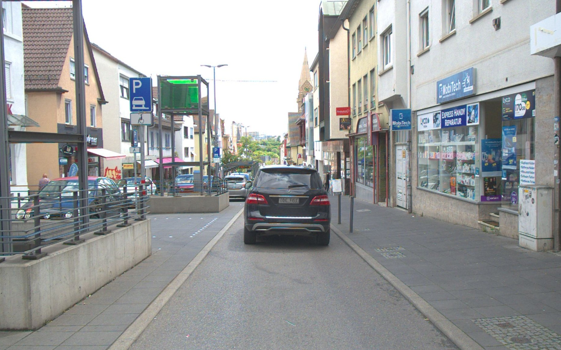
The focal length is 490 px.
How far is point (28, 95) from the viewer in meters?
28.1

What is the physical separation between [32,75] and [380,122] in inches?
804

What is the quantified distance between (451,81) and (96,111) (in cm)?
2763

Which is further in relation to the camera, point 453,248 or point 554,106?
point 453,248

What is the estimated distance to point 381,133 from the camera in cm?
2186

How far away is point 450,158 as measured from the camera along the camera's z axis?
13.5 m

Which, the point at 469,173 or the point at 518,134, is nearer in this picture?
the point at 518,134

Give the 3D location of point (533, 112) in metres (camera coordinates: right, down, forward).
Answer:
(4.78, -1.13, 9.18)

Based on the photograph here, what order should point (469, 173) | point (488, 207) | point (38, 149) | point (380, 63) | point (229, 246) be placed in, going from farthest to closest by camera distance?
point (38, 149), point (380, 63), point (469, 173), point (488, 207), point (229, 246)

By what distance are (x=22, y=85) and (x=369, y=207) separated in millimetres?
17511

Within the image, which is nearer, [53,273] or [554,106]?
[53,273]

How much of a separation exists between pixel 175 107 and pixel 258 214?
12.0 meters

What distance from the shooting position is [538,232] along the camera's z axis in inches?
332

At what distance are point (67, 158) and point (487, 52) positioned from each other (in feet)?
85.6

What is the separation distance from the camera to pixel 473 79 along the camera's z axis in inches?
452

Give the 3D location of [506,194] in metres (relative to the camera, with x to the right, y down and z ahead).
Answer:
(5.35, 0.45, 11.52)

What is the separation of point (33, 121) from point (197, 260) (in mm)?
19440

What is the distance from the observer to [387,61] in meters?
19.0

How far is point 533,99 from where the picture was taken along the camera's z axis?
9151mm

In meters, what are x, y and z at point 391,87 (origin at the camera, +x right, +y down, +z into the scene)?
(4.01, -3.00, 17.54)

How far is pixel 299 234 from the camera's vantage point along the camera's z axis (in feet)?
33.9

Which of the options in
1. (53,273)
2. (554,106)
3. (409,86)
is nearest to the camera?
(53,273)

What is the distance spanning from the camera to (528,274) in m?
6.85
